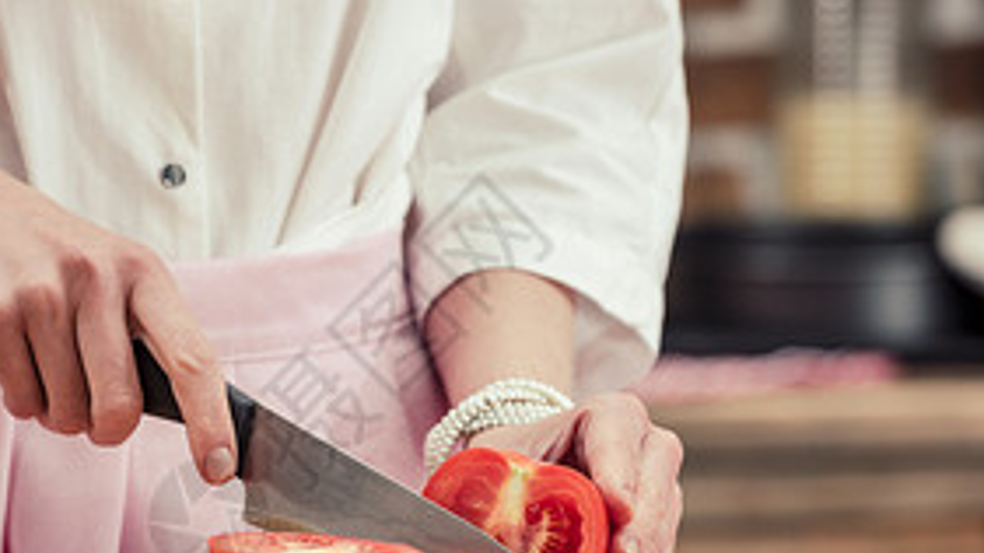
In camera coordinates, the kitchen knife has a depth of 5.2 ft.
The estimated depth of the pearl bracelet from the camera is 5.6 ft.
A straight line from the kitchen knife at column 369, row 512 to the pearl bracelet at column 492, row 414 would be 0.5 ft long.
